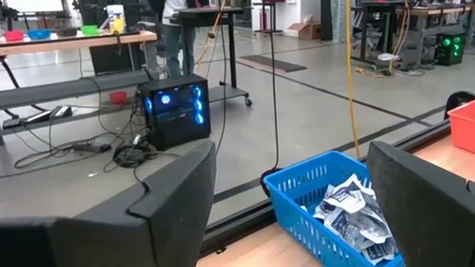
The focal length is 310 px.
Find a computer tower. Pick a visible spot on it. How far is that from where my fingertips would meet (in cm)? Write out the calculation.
Where the fingertips would meet: at (290, 152), depth ~ 11.0 cm
Computer tower: at (175, 96), depth ~ 217.7 cm
Ahead = object depth - fingertip depth = 217.7 - 11.0 = 206.7 cm
Right of the fingertips ~ -61.6 cm
Down from the fingertips ~ -3.0 cm
Distance = sqrt(ahead**2 + right**2 + down**2) = sqrt(206.7**2 + (-61.6)**2 + (-3.0)**2) = 215.7 cm
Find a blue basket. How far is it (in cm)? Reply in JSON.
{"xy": [296, 185], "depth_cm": 35.0}
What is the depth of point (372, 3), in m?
3.410
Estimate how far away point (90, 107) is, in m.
2.560
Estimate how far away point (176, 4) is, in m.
2.465
